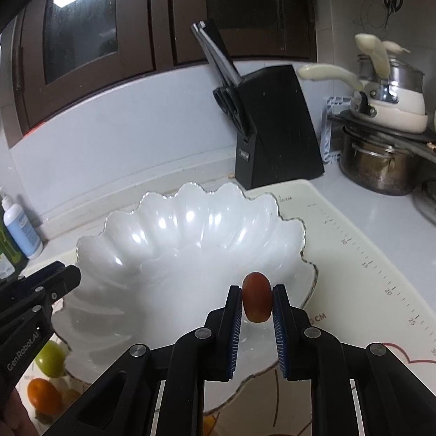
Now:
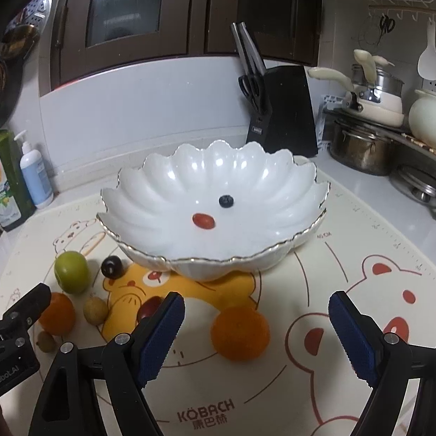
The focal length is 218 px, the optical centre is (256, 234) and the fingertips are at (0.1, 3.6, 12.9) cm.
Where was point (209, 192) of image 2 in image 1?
[183, 255]
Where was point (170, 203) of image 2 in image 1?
[140, 273]
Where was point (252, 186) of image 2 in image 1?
[229, 247]
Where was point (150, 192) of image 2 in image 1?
[115, 263]
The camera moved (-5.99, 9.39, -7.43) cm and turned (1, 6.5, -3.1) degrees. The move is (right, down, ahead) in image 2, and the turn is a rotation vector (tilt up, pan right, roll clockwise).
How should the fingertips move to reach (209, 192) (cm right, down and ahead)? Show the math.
In image 1: (183, 255)
Lens distortion: small
Corrected for the turn = (183, 255) rotated by (-1, -6.5, 3.1) degrees = (153, 255)
Disparity in y = 255 - 192 = 63 px
Pixels from centre = 255 - 234 = 21 px
Depth = (focal length × move down - pixels from centre × move ahead) / disparity = (218 × 9.39 - 21 × (-7.43)) / 63 = (2047.02 - (-156.03)) / 63 = 2203.05 / 63 = 35.0 cm
Right of the camera ≈ -7.7 cm
Down from the camera ≈ -6.9 cm
From the fingertips = (right, down, depth) - fingertips = (-7.7, -6.9, 35.0) - (0.1, 3.6, 12.9) = (-7.8, -10.5, 22.1) cm
Between the fingers? no
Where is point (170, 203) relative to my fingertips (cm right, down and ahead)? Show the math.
In image 1: (140, 273)
Lens distortion: too large to triangulate
Estimated depth ≈ 31.3 cm
Right of the camera ≈ -13.1 cm
Down from the camera ≈ -4.8 cm
From the fingertips = (right, down, depth) - fingertips = (-13.1, -4.8, 31.3) - (0.1, 3.6, 12.9) = (-13.2, -8.4, 18.4) cm
Between the fingers? no
